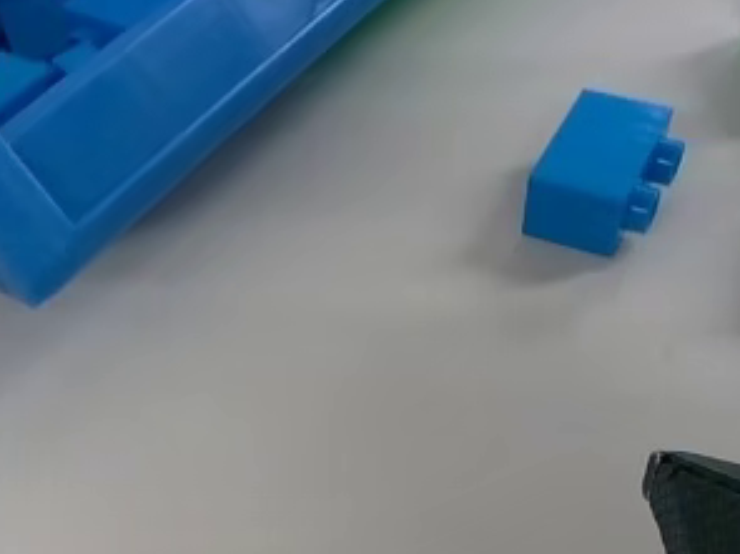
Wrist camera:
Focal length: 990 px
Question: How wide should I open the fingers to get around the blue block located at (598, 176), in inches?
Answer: 0.9 in

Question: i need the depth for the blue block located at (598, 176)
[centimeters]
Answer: 19.2 cm

